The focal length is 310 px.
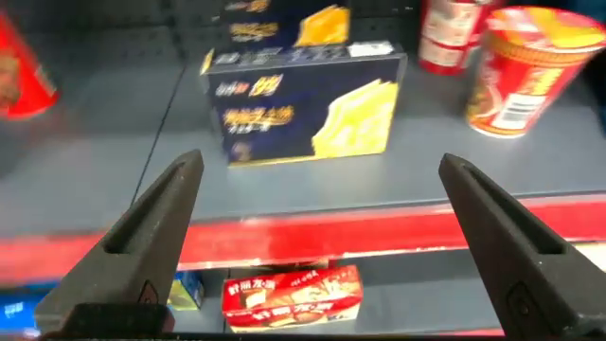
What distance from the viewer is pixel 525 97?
0.29 meters

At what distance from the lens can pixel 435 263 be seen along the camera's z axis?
0.68m

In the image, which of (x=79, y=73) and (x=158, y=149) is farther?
(x=79, y=73)

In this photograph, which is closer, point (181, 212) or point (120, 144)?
point (181, 212)

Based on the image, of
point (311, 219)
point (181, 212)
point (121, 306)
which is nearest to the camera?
point (121, 306)

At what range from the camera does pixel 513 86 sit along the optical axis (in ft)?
0.96

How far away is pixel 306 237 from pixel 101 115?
1.001 feet

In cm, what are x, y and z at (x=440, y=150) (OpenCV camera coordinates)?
(14.9, -2.1, 33.1)

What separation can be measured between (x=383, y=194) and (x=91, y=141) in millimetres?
329

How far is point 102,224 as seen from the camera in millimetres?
276

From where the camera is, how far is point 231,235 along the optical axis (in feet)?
0.90

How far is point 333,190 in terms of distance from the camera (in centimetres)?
29.7

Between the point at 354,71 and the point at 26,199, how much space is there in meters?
0.33

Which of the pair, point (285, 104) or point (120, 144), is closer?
point (285, 104)

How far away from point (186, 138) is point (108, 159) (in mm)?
83

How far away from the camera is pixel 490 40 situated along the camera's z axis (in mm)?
290

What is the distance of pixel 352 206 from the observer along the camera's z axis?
284mm

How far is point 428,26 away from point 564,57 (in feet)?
0.63

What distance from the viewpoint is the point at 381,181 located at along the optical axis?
0.995 feet

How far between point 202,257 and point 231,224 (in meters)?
0.04

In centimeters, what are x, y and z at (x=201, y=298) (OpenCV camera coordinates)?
(-20.8, 26.7, 63.8)

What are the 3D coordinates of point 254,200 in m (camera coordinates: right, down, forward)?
(-0.045, 0.028, 0.290)

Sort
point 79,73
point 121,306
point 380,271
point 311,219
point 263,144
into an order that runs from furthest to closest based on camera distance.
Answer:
1. point 380,271
2. point 79,73
3. point 263,144
4. point 311,219
5. point 121,306
